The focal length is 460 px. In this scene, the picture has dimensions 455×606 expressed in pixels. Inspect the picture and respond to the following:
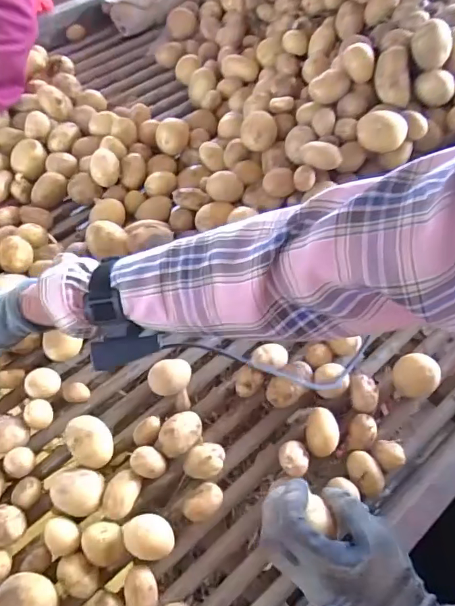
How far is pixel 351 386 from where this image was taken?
20.55 inches

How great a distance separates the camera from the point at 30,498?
46.3cm

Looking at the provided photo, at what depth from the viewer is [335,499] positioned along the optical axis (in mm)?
395

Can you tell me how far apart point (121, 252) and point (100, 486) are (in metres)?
0.279

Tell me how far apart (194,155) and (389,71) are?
11.51 inches

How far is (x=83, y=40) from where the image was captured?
879 mm

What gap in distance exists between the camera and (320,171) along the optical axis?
0.579 m

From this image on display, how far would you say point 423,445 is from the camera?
1.697ft

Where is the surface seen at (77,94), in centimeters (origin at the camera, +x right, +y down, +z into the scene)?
(-25.3, -35.0, 76.9)

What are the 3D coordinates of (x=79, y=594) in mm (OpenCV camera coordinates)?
(-134, 264, 415)

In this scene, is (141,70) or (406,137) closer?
(406,137)

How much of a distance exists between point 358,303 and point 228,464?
25.3cm

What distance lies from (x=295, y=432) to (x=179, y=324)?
0.207 meters

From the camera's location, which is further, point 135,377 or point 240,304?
point 135,377

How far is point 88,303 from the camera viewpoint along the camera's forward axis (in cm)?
43.1

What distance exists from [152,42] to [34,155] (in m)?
0.382

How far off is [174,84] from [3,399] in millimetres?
627

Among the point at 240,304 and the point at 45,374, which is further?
the point at 45,374

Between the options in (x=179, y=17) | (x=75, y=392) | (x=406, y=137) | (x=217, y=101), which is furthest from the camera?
(x=179, y=17)

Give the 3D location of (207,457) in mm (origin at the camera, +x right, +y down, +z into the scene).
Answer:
(-20, 158, 467)

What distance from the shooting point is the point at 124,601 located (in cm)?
41.7

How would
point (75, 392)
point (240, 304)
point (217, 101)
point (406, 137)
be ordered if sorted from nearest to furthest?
point (240, 304)
point (75, 392)
point (406, 137)
point (217, 101)

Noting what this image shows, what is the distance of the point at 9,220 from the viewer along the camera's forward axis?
64.2 cm
